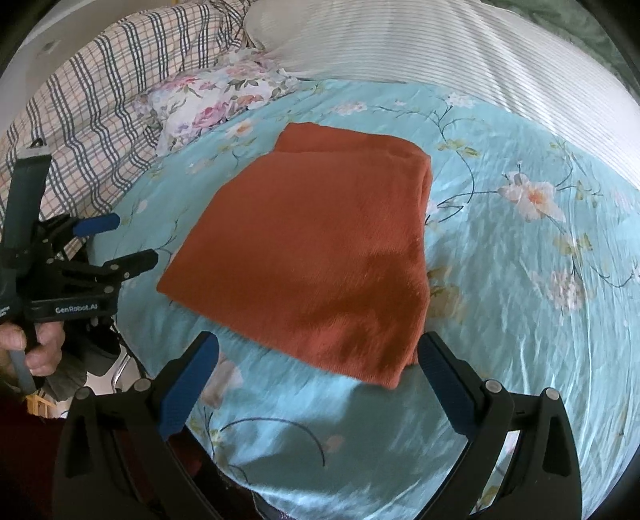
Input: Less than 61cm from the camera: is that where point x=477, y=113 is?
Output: yep
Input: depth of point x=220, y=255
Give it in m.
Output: Estimated at 0.21m.
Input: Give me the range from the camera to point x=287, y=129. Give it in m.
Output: Roughly 0.36m from the viewpoint.
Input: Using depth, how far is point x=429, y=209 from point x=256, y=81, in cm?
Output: Straight line: 61cm.
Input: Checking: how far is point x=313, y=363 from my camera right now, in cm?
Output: Maybe 16cm.
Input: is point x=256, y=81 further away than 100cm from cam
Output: nope
